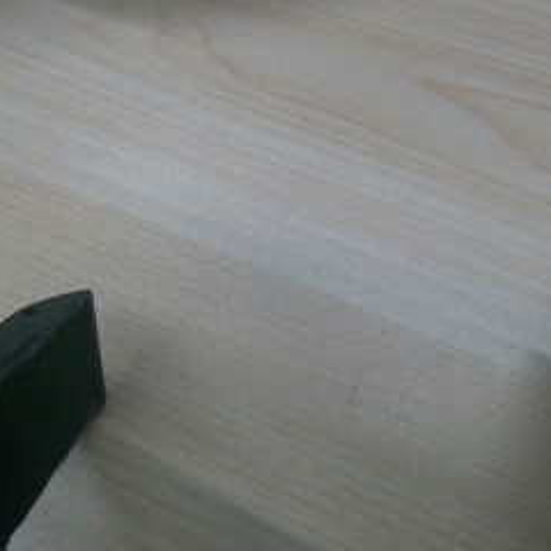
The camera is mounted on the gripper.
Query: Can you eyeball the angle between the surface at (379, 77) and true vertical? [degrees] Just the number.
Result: 90
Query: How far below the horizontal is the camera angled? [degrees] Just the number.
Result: 63
